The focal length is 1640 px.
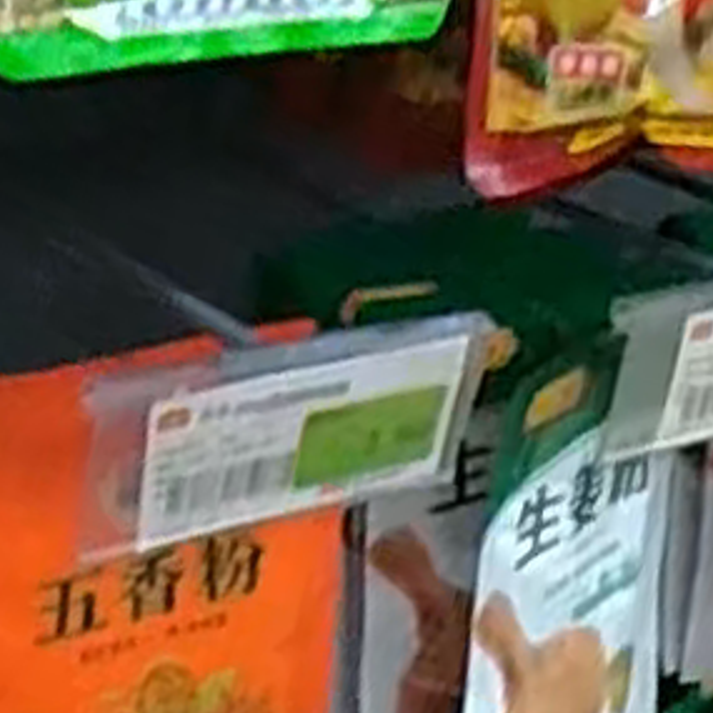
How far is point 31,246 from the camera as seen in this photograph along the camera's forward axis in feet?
2.149

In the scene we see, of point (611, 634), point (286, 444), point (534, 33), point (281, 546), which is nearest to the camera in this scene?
point (286, 444)

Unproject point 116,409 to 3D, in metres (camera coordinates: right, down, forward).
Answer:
(-0.050, 0.011, 0.343)

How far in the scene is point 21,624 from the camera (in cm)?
42.4

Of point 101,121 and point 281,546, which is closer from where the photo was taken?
point 281,546

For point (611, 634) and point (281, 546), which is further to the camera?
point (611, 634)

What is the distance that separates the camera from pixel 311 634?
0.479 m

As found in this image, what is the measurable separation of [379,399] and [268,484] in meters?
0.032

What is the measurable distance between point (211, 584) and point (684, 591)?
0.752 feet

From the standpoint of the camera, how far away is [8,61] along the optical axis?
1.049 ft

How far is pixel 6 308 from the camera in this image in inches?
25.99

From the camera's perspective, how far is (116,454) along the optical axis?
347 mm

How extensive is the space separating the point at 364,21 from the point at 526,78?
0.176 ft

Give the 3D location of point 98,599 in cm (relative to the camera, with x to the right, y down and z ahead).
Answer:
(-6.9, 6.5, 43.6)

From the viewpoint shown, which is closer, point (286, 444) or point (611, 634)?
point (286, 444)

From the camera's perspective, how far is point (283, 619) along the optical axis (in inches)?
18.54

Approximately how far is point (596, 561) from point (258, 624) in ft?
0.424

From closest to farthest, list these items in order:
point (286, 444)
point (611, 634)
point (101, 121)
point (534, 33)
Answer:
1. point (286, 444)
2. point (534, 33)
3. point (611, 634)
4. point (101, 121)

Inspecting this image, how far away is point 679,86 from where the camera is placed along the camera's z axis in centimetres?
42.3

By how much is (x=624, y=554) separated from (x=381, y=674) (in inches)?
3.60

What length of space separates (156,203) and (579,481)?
0.237m

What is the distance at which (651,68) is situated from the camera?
0.418 m

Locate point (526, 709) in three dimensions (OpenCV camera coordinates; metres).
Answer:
(0.054, 0.112, 0.518)
